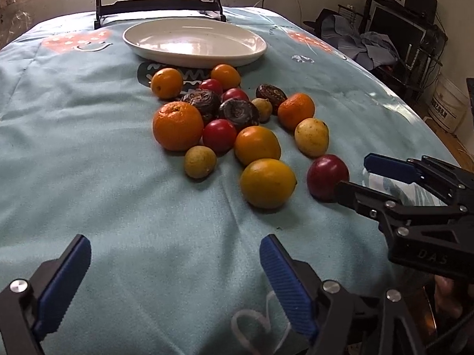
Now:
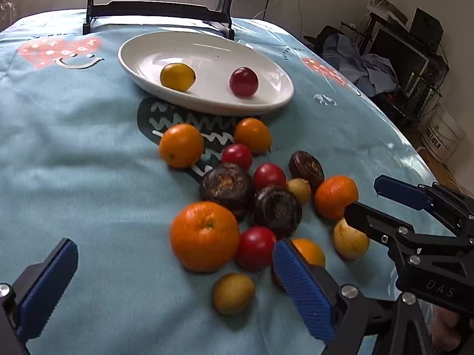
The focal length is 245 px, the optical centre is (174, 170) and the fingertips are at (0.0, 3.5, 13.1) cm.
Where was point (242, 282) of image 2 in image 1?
[205, 148]
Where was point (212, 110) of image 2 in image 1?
[195, 63]
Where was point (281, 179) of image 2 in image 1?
[243, 98]
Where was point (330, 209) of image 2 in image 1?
[288, 114]
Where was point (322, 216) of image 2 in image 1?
[285, 127]
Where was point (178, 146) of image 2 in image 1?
[163, 81]
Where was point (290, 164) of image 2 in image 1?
[256, 92]
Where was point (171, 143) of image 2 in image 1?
[157, 80]
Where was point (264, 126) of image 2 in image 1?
[234, 70]
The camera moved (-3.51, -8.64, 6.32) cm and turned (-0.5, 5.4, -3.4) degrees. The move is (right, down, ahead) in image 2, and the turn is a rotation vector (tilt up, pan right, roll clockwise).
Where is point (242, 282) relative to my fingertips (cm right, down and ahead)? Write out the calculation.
Match in image 1: (205, 148)
Lens distortion: too large to triangulate
Depth ≈ 13.3 cm
Right of the camera ≈ 4.1 cm
Down from the camera ≈ 6.8 cm
From the fingertips = (right, down, depth) − fingertips = (4.1, 6.8, 13.3) − (0.0, 3.5, 13.1) = (4.1, 3.3, 0.2) cm
Between the fingers? no
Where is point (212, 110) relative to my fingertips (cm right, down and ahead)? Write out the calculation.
Match in image 1: (195, 63)
Lens distortion: too large to triangulate
Depth ≈ 25.3 cm
Right of the camera ≈ 4.1 cm
Down from the camera ≈ -6.4 cm
From the fingertips = (right, down, depth) − fingertips = (4.1, -6.4, 25.3) − (0.0, 3.5, 13.1) = (4.1, -9.9, 12.2) cm
Between the fingers? no
